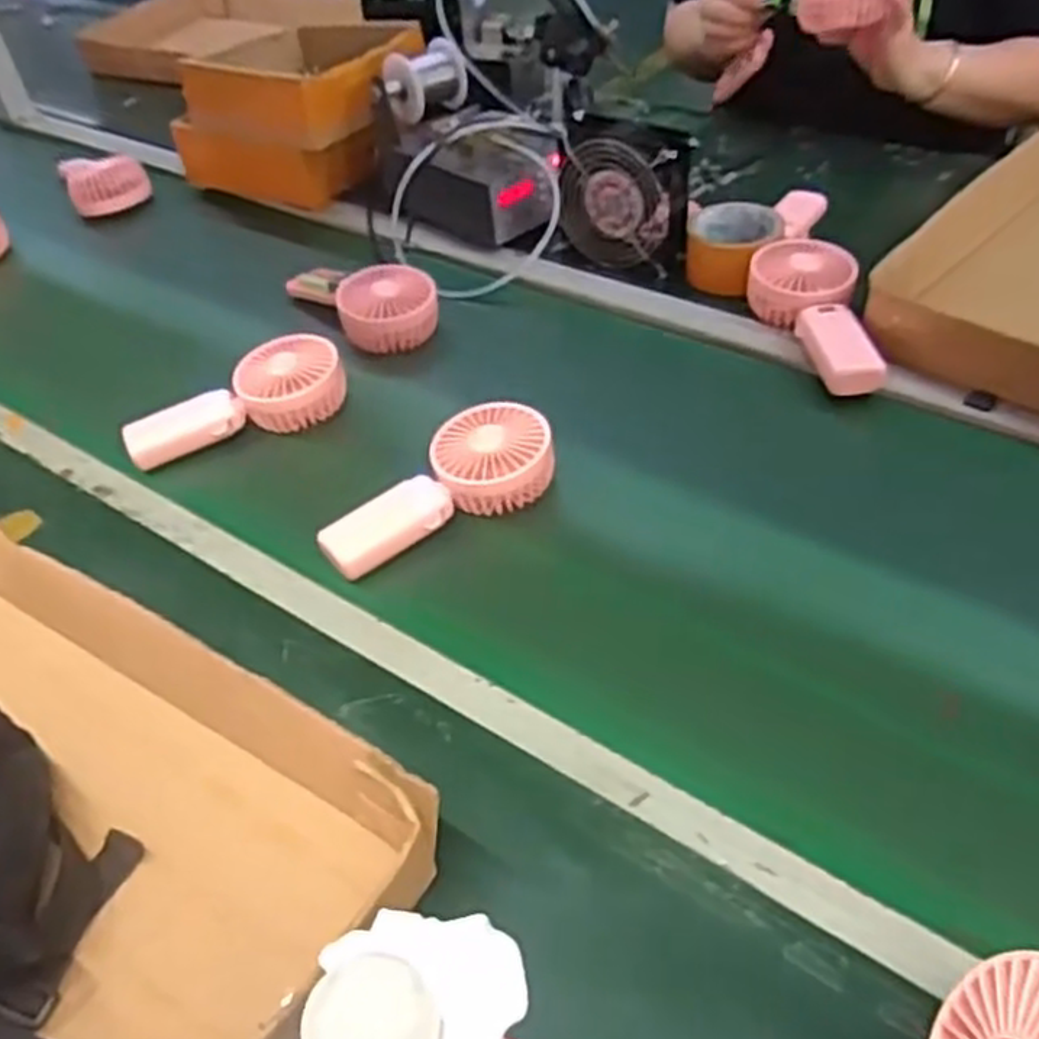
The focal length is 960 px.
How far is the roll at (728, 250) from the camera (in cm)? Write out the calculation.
Edge pixels: (687, 237), (782, 237)
Actual size ~ 8.8 cm
Size in pixels = 782 - 687 = 95 px
Depth = focal length * actual size / size in pixels = 960 * 8.8 / 95 = 88.9 cm
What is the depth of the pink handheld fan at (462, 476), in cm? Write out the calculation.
Edge pixels: (316, 535), (553, 434)
Actual size ~ 18.6 cm
Size in pixels = sqrt((553 - 316)**2 + (535 - 434)**2) = 258 px
Depth = focal length * actual size / size in pixels = 960 * 18.6 / 258 = 69.2 cm
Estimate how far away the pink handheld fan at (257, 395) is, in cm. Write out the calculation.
Edge pixels: (121, 441), (343, 365)
Actual size ~ 19.8 cm
Size in pixels = sqrt((343 - 121)**2 + (441 - 365)**2) = 235 px
Depth = focal length * actual size / size in pixels = 960 * 19.8 / 235 = 80.9 cm
